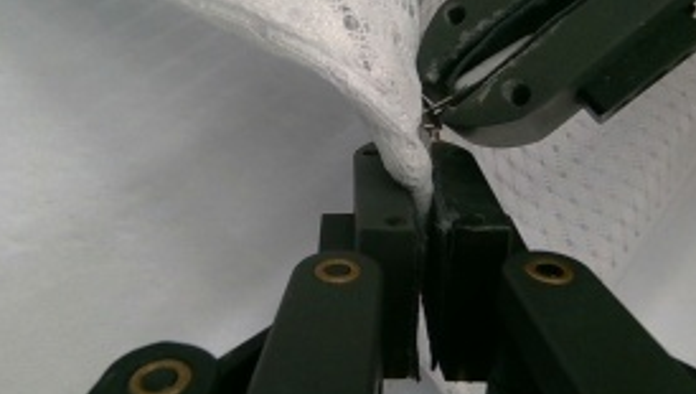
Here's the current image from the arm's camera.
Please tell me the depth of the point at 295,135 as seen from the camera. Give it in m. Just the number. 0.130
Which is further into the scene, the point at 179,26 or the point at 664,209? point at 664,209
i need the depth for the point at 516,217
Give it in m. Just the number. 0.138
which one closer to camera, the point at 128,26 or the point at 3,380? point at 3,380
